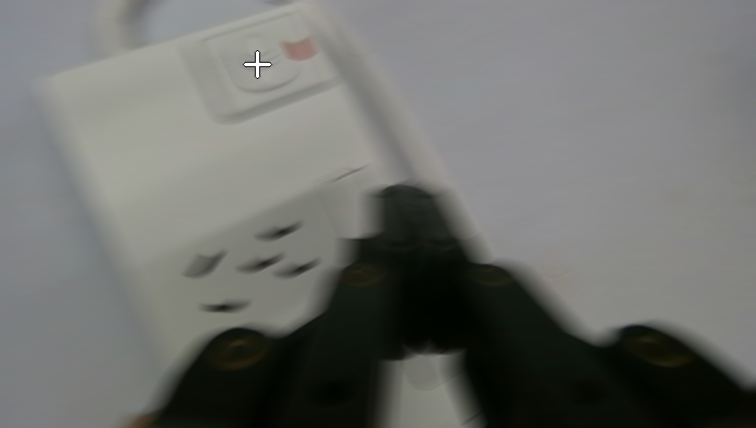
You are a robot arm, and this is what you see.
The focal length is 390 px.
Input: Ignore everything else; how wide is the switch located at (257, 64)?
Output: 1.4 cm.
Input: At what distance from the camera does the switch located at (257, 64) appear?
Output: 12.2 cm.
